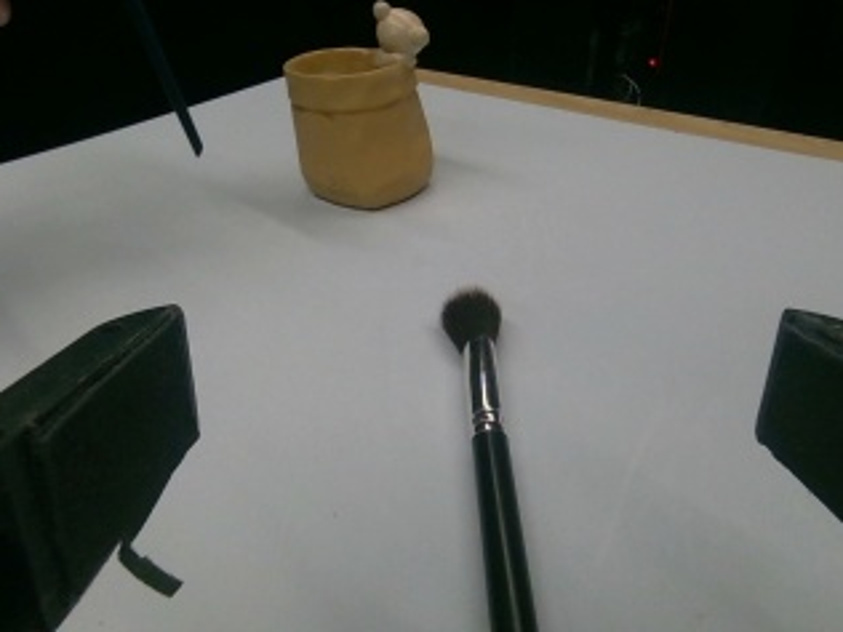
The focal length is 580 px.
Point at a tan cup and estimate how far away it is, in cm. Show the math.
Location: (364, 145)
Opposite edges: (298, 138), (421, 117)
Span in pixels = √((421 - 298)² + (138 - 117)²) = 125 px
Physical span ≈ 7.3 cm
Distance = focal length × physical span / span in pixels = 580 × 7.3 / 125 = 33.9 cm
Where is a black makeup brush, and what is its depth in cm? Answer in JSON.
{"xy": [470, 316], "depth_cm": 23.1}
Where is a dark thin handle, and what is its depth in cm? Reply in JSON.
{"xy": [505, 558], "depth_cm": 15.3}
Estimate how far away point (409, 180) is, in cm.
34.6
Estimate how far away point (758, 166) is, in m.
0.360
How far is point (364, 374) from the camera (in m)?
0.232
